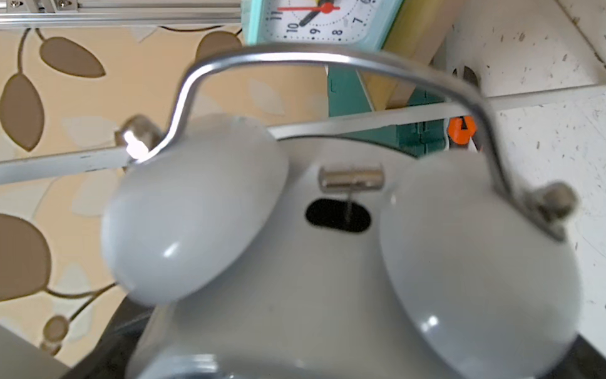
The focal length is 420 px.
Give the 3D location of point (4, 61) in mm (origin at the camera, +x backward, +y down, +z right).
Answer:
(-638, -182, -442)

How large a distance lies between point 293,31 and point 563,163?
22.1 centimetres

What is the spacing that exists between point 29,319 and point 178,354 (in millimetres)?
612

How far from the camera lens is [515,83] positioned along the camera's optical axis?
11.96 inches

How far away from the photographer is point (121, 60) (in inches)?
26.93

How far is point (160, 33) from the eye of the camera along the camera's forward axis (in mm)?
713

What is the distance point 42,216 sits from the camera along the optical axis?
61.1 cm

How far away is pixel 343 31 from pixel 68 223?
57.0 cm

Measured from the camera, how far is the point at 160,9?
2.289ft

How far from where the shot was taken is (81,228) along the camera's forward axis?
2.033 ft

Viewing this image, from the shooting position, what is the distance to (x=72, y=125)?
2.100 ft

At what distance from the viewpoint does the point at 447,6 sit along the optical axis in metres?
0.141

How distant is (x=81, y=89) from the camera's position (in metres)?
0.657

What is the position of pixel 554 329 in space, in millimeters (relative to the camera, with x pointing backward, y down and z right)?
(-64, 19, 38)

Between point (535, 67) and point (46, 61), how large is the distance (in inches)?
26.69

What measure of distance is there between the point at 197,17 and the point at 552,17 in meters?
0.608

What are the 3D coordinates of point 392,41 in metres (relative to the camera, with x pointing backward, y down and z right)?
(-0.174, -0.060, 0.039)
